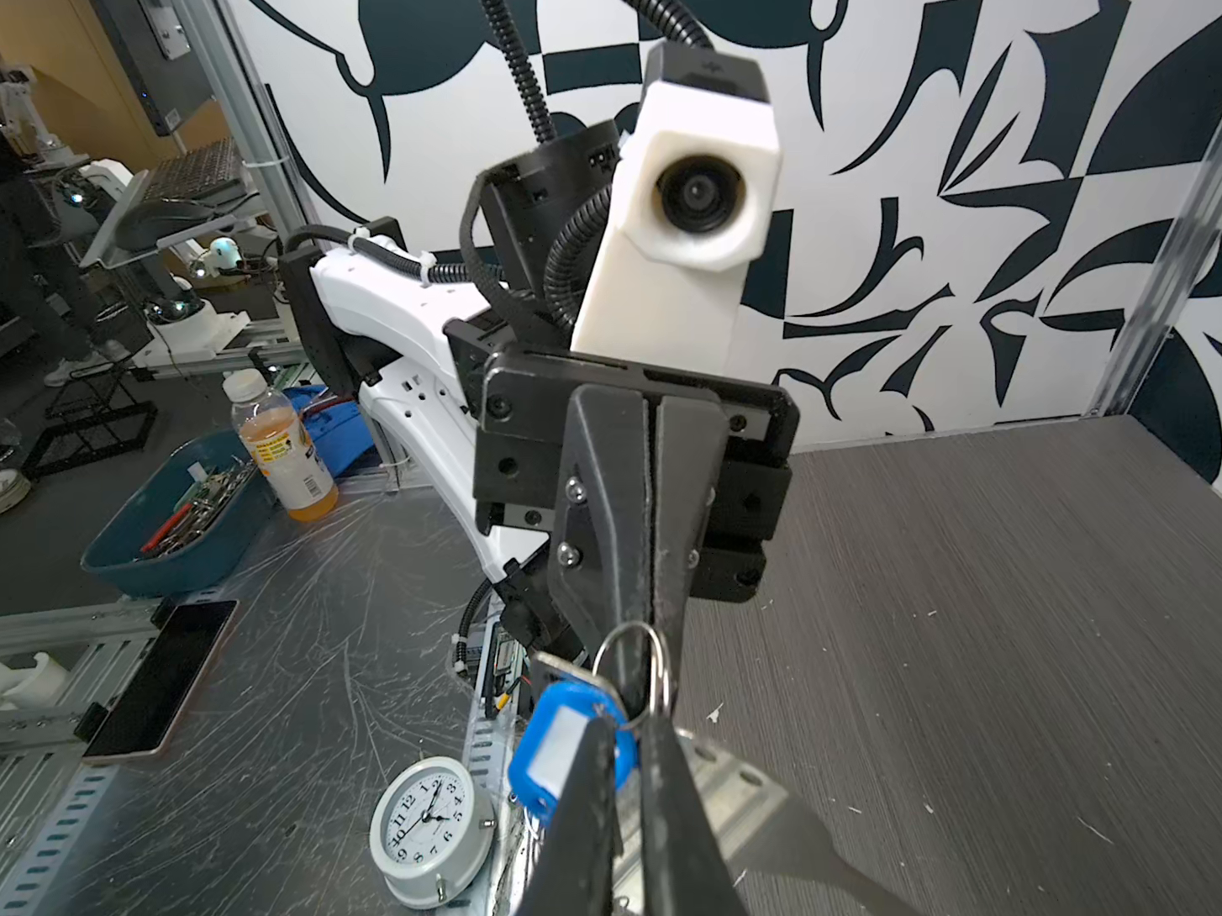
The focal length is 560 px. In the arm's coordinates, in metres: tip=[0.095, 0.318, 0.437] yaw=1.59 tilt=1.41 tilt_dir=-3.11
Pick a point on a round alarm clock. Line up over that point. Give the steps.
Round alarm clock: pixel (433, 828)
Where the gripper would land: below the picture
Gap right in the picture ≈ -0.183 m
Gap up in the picture ≈ 0.132 m
Picture right, in the arm's axes = (cos(yaw), sin(yaw)) = (cos(1.59), sin(1.59)) = (-0.019, 1.000)
Picture up, in the arm's axes = (-sin(yaw), cos(yaw)) = (-1.000, -0.019)
Move = gap right · picture right + gap up · picture up = -0.183 · (-0.019, 1.000) + 0.132 · (-1.000, -0.019) = (-0.129, -0.186) m
Target = tip + move = (0.095, 0.318) + (-0.129, -0.186) = (-0.034, 0.132) m
Distance to move = √((-0.129)² + (-0.186)²) = 0.226 m
Lined up before the move (within 0.02 m)? 0.226 ≥ 0.02, so no
